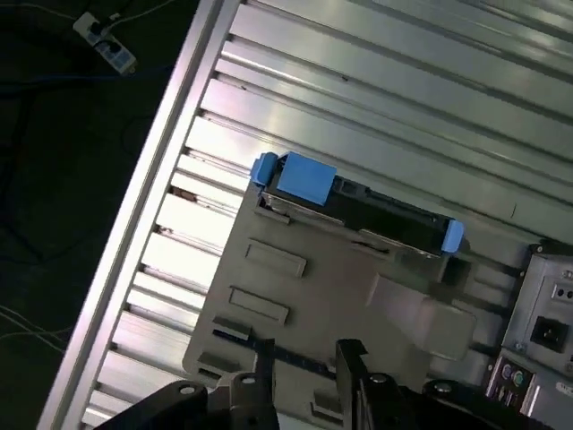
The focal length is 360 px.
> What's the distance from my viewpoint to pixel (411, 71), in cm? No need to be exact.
Estimated at 35 centimeters.
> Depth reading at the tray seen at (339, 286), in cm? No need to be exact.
33 centimeters.
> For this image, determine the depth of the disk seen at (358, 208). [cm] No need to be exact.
Depth: 19 centimeters.
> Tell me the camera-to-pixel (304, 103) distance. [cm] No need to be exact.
Somewhere near 35 centimeters.
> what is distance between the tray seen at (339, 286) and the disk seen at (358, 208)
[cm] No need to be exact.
Looks like 16 centimeters.
